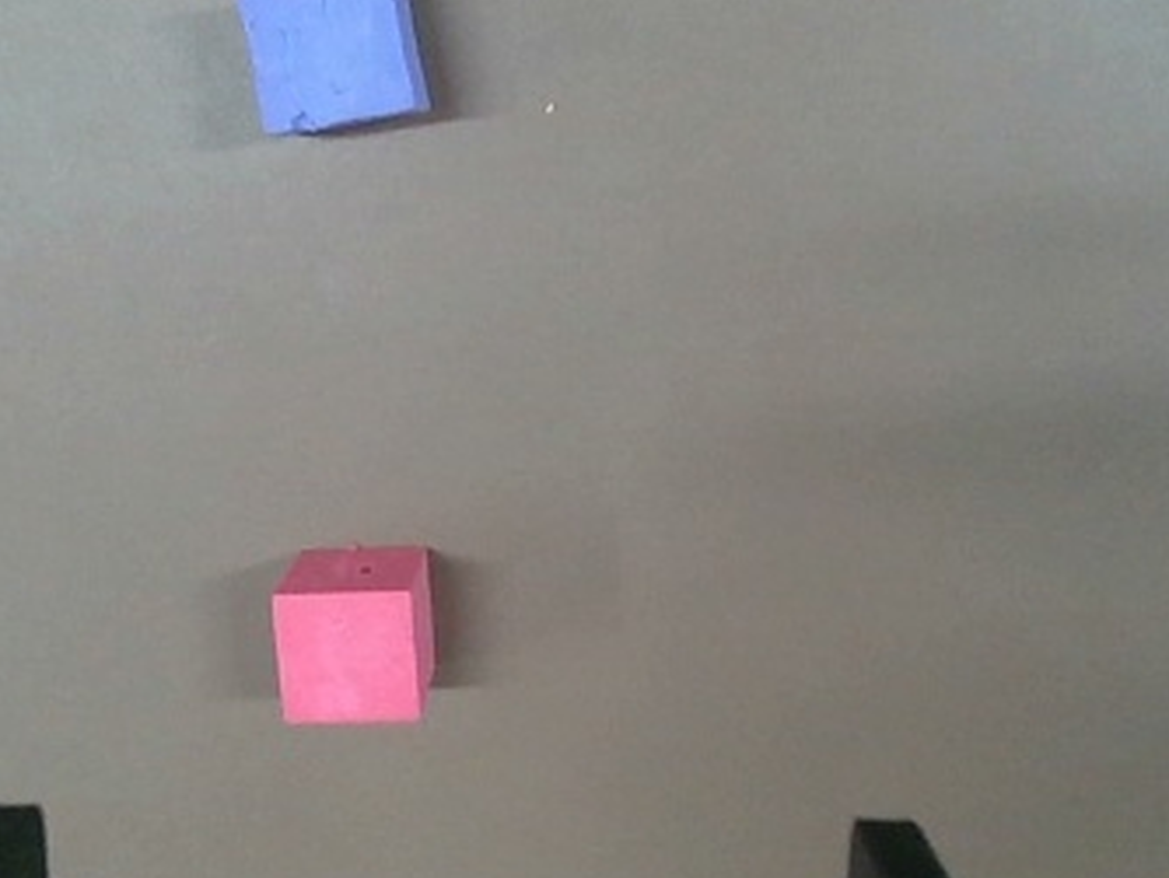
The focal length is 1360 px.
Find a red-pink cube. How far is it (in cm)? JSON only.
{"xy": [348, 638], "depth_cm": 57.5}
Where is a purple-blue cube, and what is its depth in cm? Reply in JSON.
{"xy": [334, 54], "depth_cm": 53.2}
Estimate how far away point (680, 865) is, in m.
0.65
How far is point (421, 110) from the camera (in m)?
0.59
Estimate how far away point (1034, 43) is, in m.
0.58
